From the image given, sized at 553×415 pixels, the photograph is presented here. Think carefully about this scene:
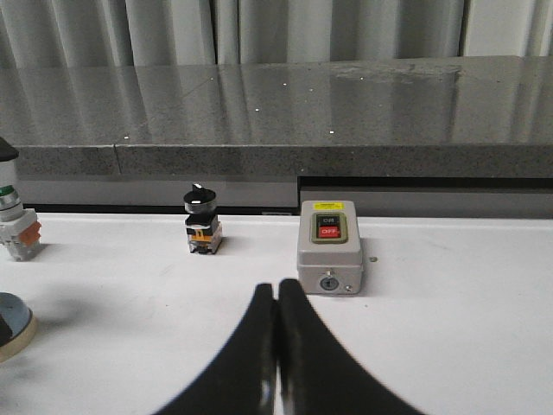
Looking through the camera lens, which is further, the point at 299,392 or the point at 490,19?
the point at 490,19

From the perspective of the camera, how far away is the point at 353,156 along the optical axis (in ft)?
1.61

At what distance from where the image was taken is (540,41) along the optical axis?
38.60 inches

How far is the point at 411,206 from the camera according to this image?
524mm

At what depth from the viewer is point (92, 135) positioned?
1.849 feet

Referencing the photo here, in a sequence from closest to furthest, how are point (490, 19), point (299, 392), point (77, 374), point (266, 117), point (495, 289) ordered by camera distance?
point (299, 392) → point (77, 374) → point (495, 289) → point (266, 117) → point (490, 19)

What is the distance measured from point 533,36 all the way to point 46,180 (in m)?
1.04

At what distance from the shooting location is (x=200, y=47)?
3.460 ft

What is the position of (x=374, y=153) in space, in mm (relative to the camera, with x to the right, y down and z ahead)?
(115, -50, 486)

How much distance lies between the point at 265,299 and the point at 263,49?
105.5cm

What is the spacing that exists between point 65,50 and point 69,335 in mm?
982

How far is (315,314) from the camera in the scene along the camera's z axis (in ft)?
0.30

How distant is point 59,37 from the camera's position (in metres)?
1.14

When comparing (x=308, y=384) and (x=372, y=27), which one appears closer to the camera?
(x=308, y=384)

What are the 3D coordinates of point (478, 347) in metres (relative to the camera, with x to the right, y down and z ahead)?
(0.159, 0.117, 0.335)

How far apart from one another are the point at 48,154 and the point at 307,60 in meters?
0.72

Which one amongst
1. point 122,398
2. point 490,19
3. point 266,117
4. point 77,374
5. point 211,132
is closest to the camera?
point 122,398

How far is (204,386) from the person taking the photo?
0.07 metres

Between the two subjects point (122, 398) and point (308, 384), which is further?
point (122, 398)

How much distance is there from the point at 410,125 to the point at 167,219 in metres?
0.34

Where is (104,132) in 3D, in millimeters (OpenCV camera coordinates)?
(-226, -87, 574)

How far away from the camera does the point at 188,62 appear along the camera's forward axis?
109.1 cm

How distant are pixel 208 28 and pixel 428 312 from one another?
35.28 inches
